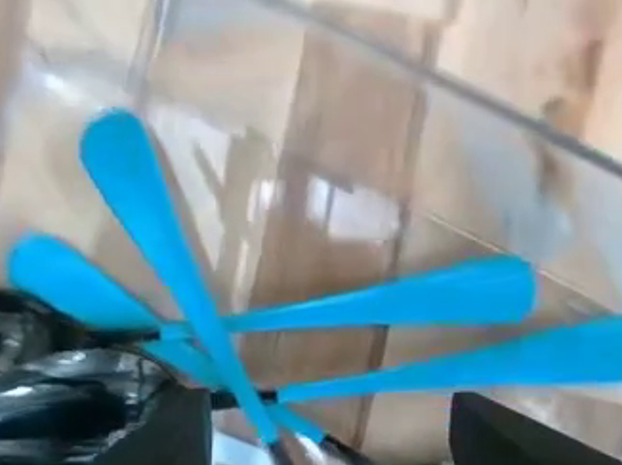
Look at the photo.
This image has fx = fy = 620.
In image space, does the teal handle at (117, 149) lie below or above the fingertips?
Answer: above
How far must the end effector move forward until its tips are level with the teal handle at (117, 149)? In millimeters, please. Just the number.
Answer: 95
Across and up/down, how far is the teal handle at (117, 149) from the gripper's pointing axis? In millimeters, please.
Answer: 63 to the left and 35 up
